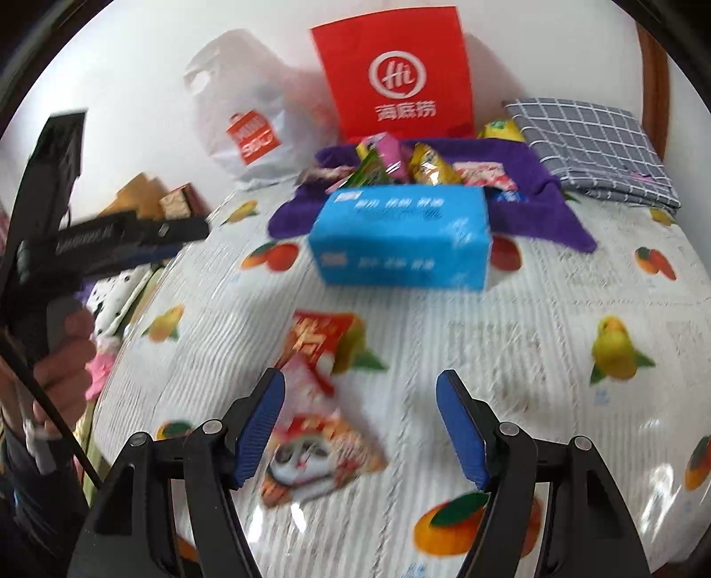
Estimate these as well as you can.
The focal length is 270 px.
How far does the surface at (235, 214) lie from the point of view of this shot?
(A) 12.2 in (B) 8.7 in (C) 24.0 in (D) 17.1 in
(D) 17.1 in

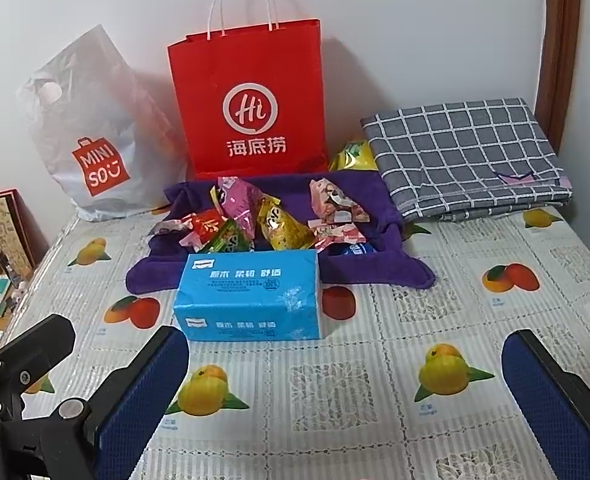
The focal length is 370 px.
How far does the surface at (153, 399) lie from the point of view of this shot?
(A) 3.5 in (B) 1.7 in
(A) 3.5 in

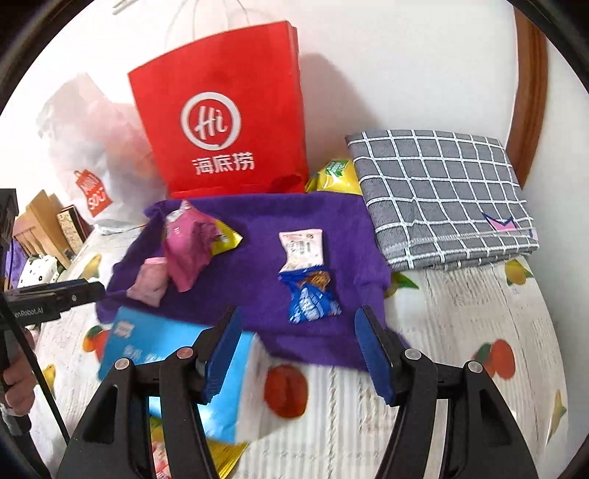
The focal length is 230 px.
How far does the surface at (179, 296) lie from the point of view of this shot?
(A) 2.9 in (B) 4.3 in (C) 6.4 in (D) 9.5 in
(D) 9.5 in

